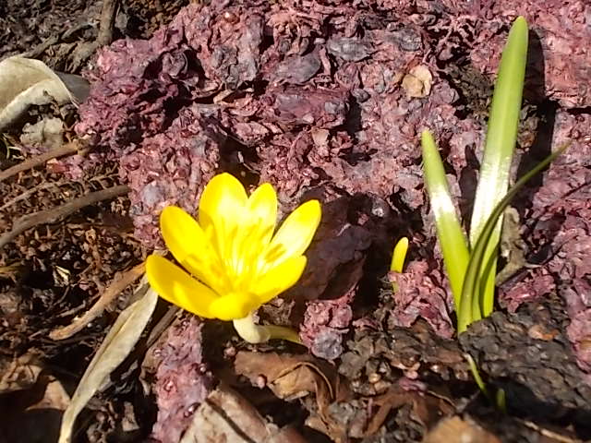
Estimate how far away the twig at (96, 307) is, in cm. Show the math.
Opposite edges: (55, 340), (143, 266)
Real span ~ 3.8 cm
Apparent span = sqrt((143 - 55)**2 + (340 - 266)**2) = 115 px
Focal length ~ 850 px
Depth = focal length * real span / apparent span = 850 * 3.8 / 115 = 28.1 cm
